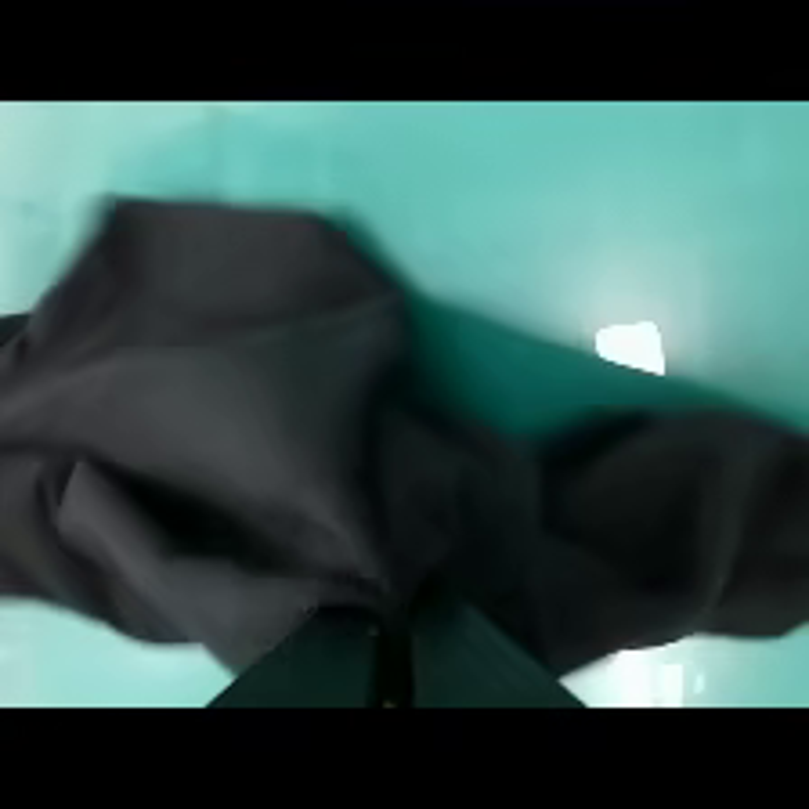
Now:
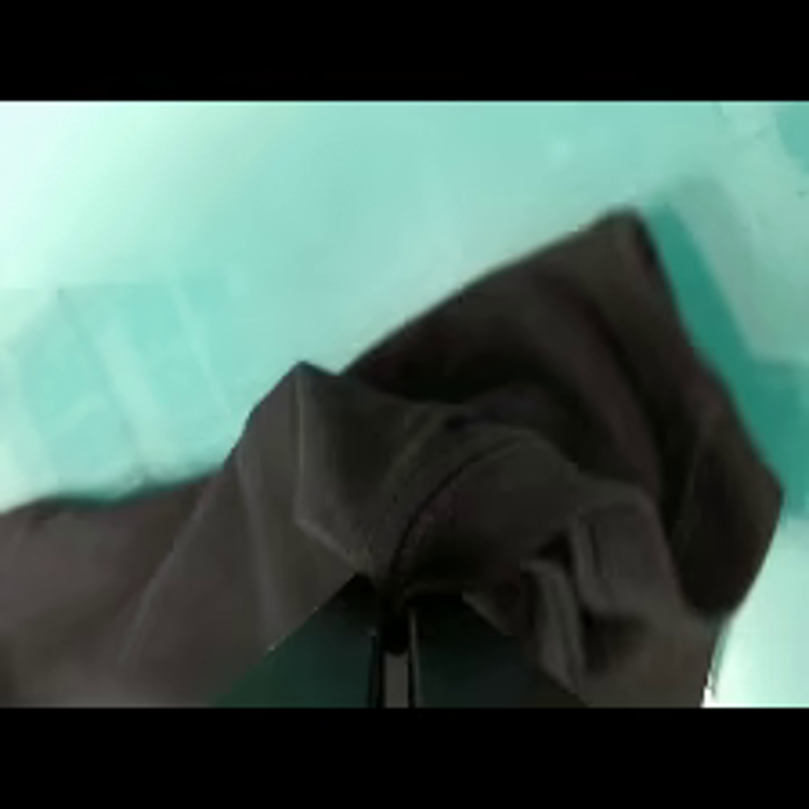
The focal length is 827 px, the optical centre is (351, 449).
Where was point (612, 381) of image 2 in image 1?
out of view
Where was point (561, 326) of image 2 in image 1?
out of view
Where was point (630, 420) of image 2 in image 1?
out of view
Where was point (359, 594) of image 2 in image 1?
on the gripper
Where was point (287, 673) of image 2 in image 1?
on the gripper
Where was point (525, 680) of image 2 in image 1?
on the gripper
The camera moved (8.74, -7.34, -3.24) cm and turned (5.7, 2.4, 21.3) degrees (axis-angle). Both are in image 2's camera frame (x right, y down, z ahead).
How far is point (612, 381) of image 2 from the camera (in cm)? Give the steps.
Match in image 1: out of view, so can't triangulate
Depth by eye ≈ 22.0 cm
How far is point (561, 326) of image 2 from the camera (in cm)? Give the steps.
Match in image 1: out of view, so can't triangulate
Depth by eye ≈ 22.3 cm
